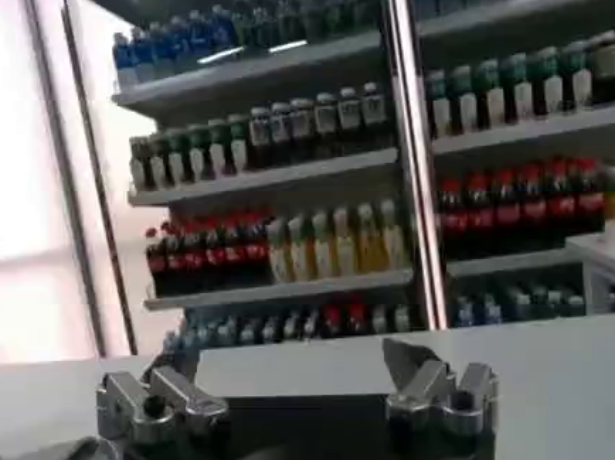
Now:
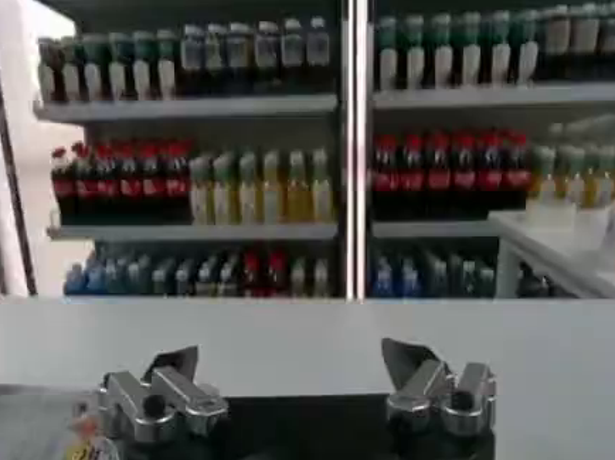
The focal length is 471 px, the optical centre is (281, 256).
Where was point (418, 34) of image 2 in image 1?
[467, 81]
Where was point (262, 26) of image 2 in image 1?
[320, 97]
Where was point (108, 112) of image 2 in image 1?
[190, 191]
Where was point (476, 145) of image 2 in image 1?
[543, 174]
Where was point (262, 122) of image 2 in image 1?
[328, 182]
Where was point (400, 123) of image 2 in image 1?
[461, 165]
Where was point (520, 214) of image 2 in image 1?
[599, 236]
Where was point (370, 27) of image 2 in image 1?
[420, 82]
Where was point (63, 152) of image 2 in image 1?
[154, 231]
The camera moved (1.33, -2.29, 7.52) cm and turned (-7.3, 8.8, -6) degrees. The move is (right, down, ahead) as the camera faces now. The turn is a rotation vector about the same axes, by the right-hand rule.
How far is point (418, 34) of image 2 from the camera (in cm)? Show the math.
In image 1: (467, 81)
Lens distortion: small
Without the rotation = (467, 81) rotated by (7.3, -8.8, 6) degrees = (415, 37)
Parallax in x = 415 − 418 = -3 px, too small to triangulate
Estimated depth ≈ 127.5 cm
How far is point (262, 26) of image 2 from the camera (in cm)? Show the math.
In image 1: (320, 97)
Lens distortion: small
Without the rotation = (320, 97) rotated by (7.3, -8.8, 6) degrees = (268, 29)
Parallax in x = 268 − 262 = 6 px, too small to triangulate
Estimated depth ≈ 134.2 cm
